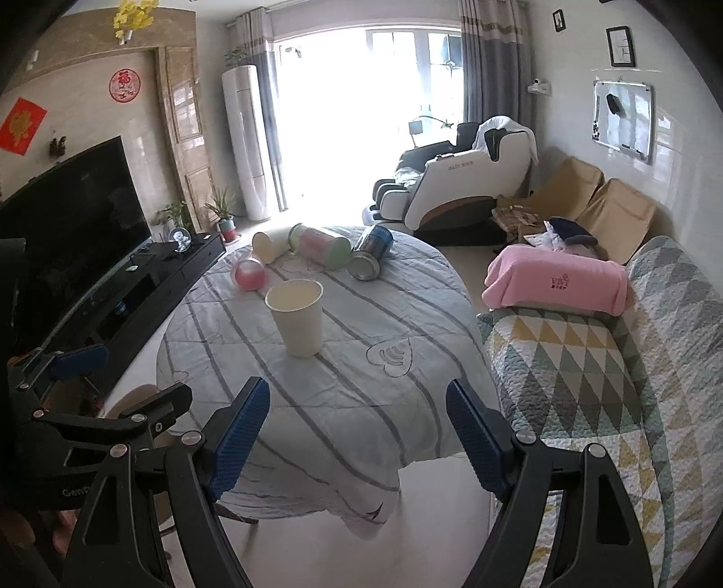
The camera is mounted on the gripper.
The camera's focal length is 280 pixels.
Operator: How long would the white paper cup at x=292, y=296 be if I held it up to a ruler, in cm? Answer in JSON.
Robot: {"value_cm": 10.1}
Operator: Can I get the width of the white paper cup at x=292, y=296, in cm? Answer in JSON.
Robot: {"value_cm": 5.8}
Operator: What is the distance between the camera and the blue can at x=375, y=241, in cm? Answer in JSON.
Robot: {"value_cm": 49.2}
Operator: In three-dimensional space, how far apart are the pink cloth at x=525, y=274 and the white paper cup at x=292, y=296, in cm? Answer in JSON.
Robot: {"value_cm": 78.8}
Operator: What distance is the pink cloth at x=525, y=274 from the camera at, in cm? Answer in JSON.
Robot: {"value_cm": 80.2}
